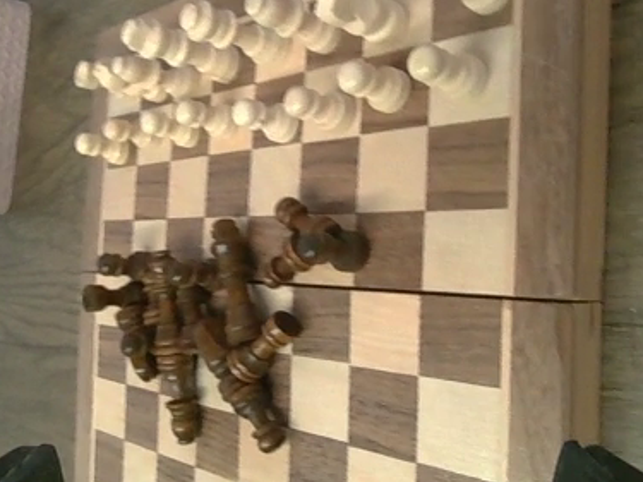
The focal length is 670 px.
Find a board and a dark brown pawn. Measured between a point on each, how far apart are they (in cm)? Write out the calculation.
Board: pixel (434, 381), depth ≈ 22.7 cm
Dark brown pawn: pixel (249, 362), depth ≈ 27.1 cm
Gap across the image ≈ 6.6 cm
Depth gap = 27.1 − 22.7 = 4.4 cm
Total distance = √(gap across the image² + depth gap²) = √(6.6² + 4.4²) = 7.9 cm
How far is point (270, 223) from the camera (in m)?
0.286
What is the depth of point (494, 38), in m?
0.218
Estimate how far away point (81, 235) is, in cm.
45.1
